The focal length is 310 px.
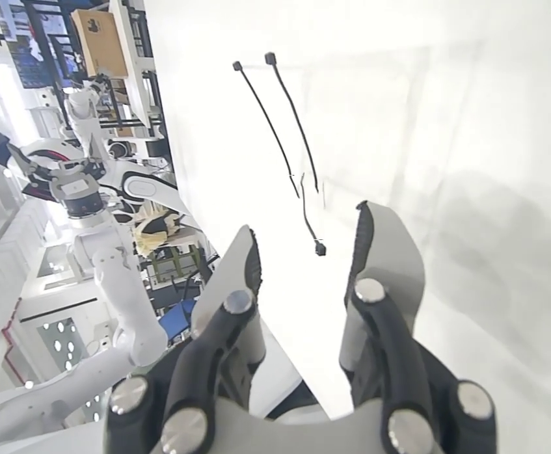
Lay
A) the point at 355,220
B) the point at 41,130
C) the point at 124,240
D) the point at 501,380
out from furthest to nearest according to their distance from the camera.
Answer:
the point at 41,130, the point at 124,240, the point at 355,220, the point at 501,380

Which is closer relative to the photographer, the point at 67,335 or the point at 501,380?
the point at 501,380

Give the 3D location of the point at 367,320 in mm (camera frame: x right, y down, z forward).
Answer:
(26, 25, 77)

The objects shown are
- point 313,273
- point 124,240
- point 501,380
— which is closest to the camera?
point 501,380

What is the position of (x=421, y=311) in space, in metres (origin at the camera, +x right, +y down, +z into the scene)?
(0.078, 0.043, 0.143)

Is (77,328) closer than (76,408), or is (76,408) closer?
(76,408)

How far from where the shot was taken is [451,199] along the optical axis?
4.61 inches

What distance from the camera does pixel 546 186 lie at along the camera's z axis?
0.282ft

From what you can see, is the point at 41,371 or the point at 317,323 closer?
the point at 317,323

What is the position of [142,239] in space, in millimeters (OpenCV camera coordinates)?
(-1339, 124, 3226)

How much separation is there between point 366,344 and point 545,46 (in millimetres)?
103

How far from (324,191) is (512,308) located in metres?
0.126

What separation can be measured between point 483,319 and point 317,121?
5.70 inches

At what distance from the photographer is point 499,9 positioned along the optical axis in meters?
0.089

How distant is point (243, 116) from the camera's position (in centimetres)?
30.1

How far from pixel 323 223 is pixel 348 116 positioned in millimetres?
76

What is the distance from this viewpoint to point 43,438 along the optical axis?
19.78 inches

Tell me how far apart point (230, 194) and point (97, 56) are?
1676 millimetres

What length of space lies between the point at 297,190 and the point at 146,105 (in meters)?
1.670

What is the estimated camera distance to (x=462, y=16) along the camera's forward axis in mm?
99

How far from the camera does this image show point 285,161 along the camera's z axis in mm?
244

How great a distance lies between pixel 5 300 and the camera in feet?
15.186

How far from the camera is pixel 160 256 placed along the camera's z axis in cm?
438.2
